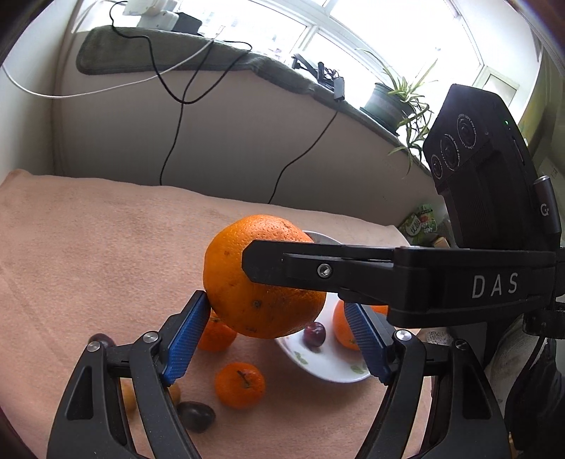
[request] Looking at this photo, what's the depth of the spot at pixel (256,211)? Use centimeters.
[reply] About 30 cm.
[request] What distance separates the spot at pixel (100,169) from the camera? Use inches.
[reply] About 12 in.
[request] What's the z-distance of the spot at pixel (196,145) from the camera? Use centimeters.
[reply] About 34 cm.
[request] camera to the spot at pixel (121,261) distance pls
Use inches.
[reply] About 6 in.
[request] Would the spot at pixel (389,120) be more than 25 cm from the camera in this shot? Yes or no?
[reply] Yes.
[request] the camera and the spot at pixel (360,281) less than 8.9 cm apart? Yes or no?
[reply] Yes.
